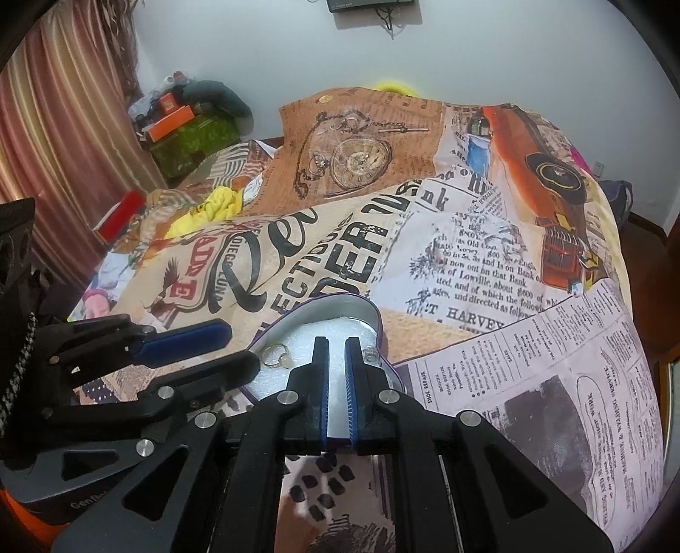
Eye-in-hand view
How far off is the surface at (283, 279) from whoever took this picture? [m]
Approx. 0.243 meters
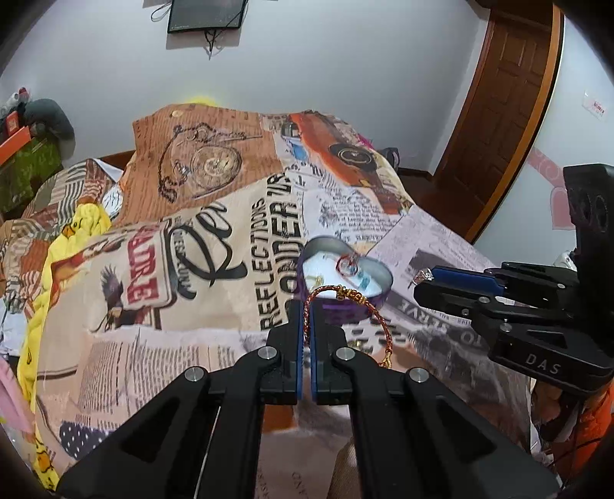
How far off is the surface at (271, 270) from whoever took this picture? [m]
Approx. 0.268 meters
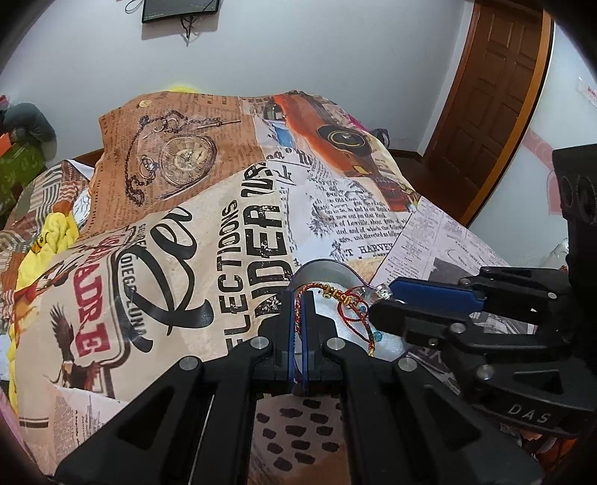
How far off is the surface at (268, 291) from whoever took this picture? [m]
Approx. 0.188 meters
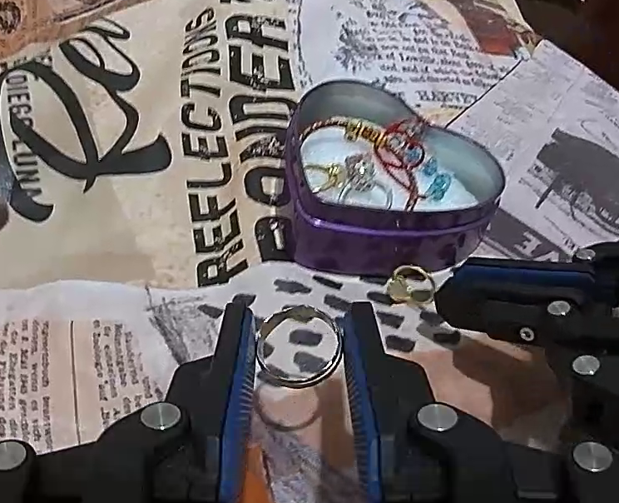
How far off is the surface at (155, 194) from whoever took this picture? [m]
Approx. 0.227 meters
